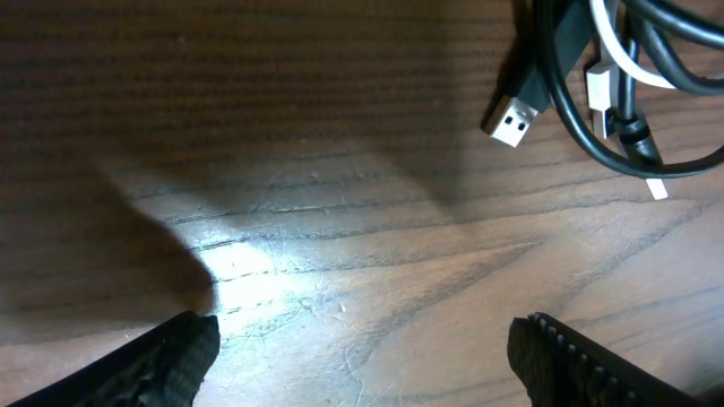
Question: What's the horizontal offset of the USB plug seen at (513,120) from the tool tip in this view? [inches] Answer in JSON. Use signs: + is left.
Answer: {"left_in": -1.8}

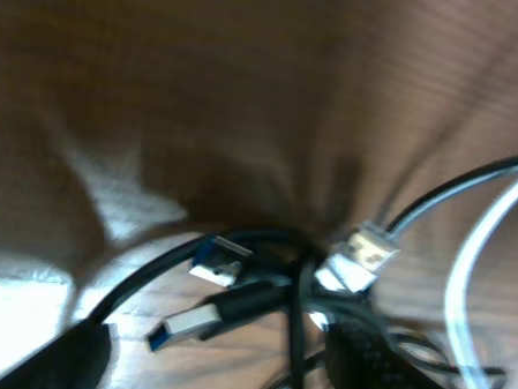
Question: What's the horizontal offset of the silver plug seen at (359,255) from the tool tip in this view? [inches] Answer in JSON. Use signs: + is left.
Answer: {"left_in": -1.6}

